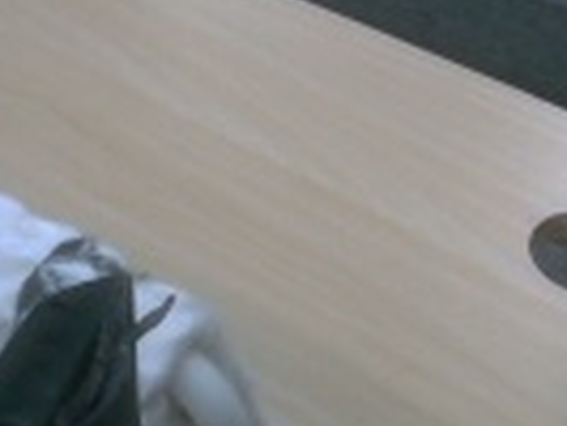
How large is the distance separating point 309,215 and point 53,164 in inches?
5.00

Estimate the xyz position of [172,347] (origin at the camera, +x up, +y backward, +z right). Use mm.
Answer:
(-19, -127, -15)

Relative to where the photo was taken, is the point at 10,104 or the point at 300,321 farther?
the point at 10,104

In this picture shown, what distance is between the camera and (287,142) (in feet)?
1.51

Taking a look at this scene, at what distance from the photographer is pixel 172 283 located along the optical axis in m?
0.40

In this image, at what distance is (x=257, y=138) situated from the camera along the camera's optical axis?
1.518 feet

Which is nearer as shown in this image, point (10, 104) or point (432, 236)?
point (432, 236)

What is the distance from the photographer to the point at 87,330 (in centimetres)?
8.6

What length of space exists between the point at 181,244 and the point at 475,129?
16.2 cm

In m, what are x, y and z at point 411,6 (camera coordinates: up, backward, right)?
(0.364, -1.678, 0.226)

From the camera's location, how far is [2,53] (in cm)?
51.2

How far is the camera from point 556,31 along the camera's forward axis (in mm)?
1627

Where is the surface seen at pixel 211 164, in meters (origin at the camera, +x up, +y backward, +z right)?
(0.023, -0.450, -0.035)

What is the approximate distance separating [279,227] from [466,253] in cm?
8.4

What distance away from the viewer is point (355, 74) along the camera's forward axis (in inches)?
19.68

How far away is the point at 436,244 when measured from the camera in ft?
1.36

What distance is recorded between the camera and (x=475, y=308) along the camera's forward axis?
389 millimetres

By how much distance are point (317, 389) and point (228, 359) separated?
225 mm

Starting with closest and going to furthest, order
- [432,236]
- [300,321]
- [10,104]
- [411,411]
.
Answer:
[411,411] < [300,321] < [432,236] < [10,104]

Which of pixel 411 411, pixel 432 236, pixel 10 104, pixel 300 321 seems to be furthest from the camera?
pixel 10 104

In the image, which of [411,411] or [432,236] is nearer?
[411,411]

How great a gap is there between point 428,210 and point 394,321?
0.07m

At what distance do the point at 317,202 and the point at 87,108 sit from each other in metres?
0.13
